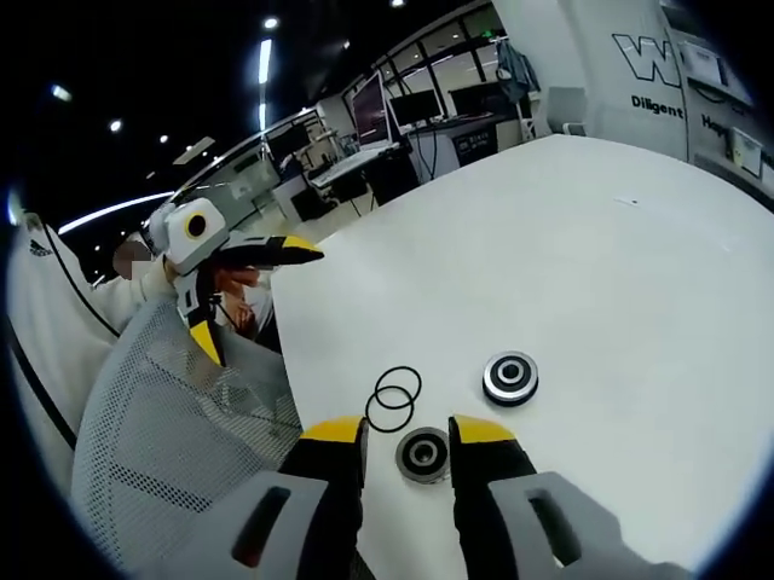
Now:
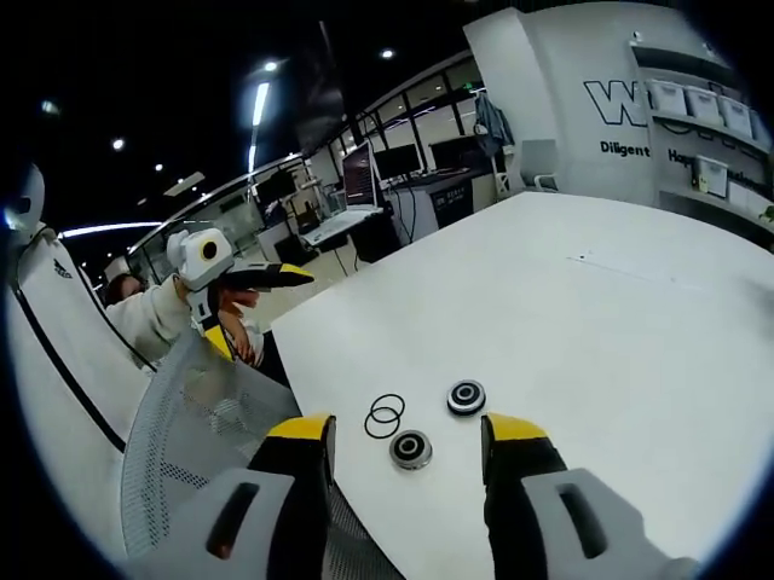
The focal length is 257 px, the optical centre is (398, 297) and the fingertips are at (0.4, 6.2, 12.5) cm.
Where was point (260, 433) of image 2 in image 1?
[253, 413]
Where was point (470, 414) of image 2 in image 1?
[515, 404]
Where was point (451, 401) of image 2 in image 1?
[489, 384]
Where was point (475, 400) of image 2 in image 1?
[525, 384]
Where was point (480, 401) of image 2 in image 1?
[531, 387]
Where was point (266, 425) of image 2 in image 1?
[260, 404]
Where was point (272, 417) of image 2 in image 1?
[265, 393]
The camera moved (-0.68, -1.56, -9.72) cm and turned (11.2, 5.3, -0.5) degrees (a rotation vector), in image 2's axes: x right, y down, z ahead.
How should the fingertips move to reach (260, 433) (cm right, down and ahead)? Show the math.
In image 1: (253, 413)
Lens distortion: too large to triangulate
Estimated depth ≈ 25.5 cm
Right of the camera ≈ -17.3 cm
Down from the camera ≈ 17.1 cm
From the fingertips = (right, down, depth) - fingertips = (-17.3, 17.1, 25.5) - (0.4, 6.2, 12.5) = (-17.7, 10.9, 13.0) cm
Between the fingers? no
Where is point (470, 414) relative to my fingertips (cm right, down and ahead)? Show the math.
In image 1: (515, 404)
Lens distortion: large, but it mostly cancels out here
With the camera's turn undone = (515, 404) rotated by (-11.2, -5.3, 0.5) degrees = (497, 464)
Parallax in y = 464 - 414 = 50 px
Pixels from centre = 464 - 297 = 167 px
Depth = (focal length × move down - pixels from centre × move ahead) / parallax = (257 × (-1.56) - 167 × (-9.72)) / 50 = (-400.92 - (-1623.24)) / 50 = 1222.32 / 50 = 24.4 cm
Right of the camera ≈ 7.5 cm
Down from the camera ≈ 12.3 cm
From the fingertips = (right, down, depth) - fingertips = (7.5, 12.3, 24.4) - (0.4, 6.2, 12.5) = (7.1, 6.1, 11.9) cm
Between the fingers? no
